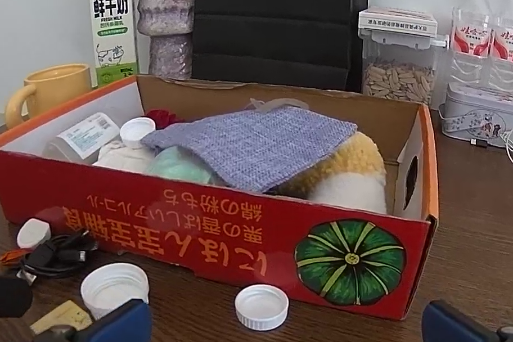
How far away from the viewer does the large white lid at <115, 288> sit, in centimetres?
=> The camera is 22.8 cm from the large white lid at <115, 288>.
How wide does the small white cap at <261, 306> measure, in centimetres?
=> 3.0 cm or so.
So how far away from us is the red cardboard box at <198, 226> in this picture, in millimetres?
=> Close to 234 mm.
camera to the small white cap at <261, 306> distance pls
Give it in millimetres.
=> 229 mm from the camera.
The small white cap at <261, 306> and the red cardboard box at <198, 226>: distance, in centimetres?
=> About 5.7 cm.
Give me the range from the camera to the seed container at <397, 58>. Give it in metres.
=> The seed container at <397, 58> sits about 0.516 m away.
